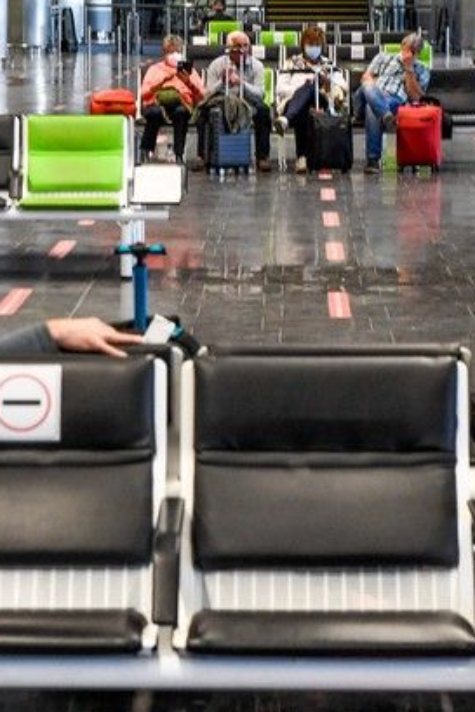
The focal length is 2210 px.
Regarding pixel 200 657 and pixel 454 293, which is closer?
pixel 200 657

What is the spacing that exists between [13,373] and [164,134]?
20.1 metres

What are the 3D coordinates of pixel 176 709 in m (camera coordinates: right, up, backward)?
(-0.16, -0.90, -5.65)

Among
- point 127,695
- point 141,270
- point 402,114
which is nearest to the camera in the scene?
point 127,695

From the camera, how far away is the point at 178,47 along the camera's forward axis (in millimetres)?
23724

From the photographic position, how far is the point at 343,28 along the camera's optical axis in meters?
54.3

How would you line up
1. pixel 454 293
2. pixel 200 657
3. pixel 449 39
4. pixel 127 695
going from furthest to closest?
pixel 449 39
pixel 454 293
pixel 127 695
pixel 200 657

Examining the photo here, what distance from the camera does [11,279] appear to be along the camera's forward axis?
14.1 meters

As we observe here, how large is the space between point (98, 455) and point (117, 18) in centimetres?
7477

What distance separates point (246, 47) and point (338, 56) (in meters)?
12.1

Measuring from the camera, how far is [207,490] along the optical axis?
5.14 metres

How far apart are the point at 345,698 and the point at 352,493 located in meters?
0.87

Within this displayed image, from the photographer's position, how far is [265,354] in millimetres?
5120

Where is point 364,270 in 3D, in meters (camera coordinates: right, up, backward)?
(0.83, 0.56, -14.53)

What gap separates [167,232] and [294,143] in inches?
340

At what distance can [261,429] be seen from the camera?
16.9 ft

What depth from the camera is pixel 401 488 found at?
513 cm

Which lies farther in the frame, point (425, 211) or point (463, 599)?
point (425, 211)

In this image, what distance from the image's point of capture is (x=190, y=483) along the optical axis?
519cm

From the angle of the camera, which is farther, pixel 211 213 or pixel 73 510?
pixel 211 213

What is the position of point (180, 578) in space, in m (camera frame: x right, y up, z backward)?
(-0.13, -0.50, -5.01)

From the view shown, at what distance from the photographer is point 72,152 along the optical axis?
47.2 ft

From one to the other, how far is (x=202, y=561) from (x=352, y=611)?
1.20ft
